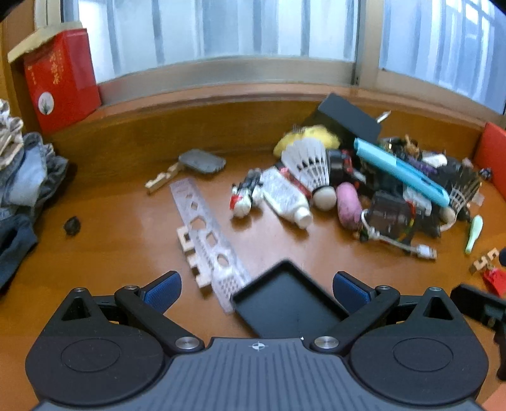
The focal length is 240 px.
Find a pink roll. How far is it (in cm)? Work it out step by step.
Position in the image: (348, 203)
Endpoints: (337, 207), (361, 205)
Size in the image = sqrt((361 - 337)**2 + (207 - 205)**2) = 24 px
Actual size ~ 2.6 cm
Distance = focal length * actual size / size in the image = 240 * 2.6 / 24 = 26.0 cm
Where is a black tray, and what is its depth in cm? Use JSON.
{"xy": [281, 304], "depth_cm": 17.7}
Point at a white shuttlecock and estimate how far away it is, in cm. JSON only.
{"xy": [304, 157], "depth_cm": 27.6}
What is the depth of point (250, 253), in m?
0.220
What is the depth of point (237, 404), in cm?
3.8
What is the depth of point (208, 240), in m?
0.231
